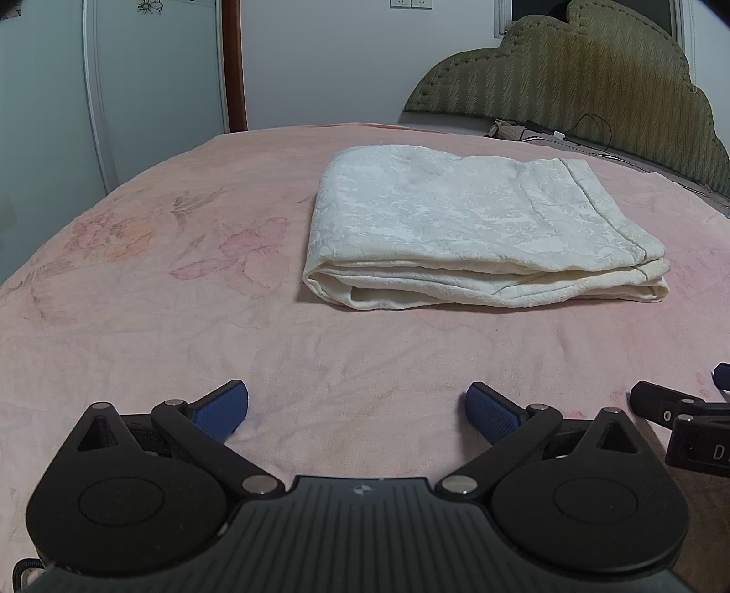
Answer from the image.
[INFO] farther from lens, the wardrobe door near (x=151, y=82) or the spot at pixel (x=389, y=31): The spot at pixel (x=389, y=31)
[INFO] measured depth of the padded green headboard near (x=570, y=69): 40 inches
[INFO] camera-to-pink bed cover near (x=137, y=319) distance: 7 inches
